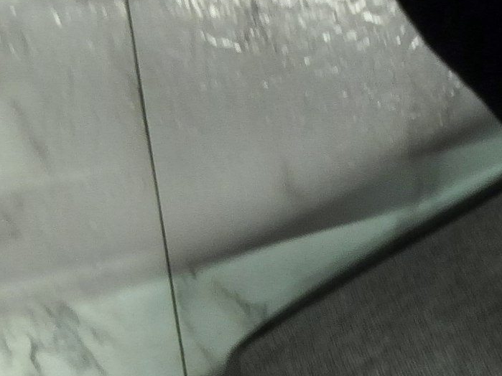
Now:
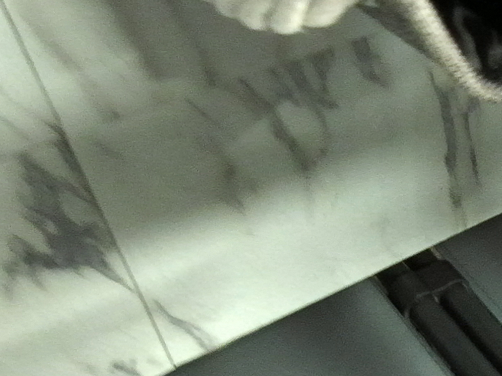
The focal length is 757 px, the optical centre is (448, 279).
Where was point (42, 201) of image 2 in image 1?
out of view
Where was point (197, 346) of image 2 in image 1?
out of view
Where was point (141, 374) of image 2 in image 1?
out of view
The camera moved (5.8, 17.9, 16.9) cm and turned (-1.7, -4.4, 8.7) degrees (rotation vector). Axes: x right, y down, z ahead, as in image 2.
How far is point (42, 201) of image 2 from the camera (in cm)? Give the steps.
Match in image 1: out of view, so can't triangulate
Depth by eye ≈ 31.5 cm
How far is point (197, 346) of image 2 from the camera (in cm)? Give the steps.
Match in image 1: out of view, so can't triangulate
Depth by eye ≈ 42.0 cm
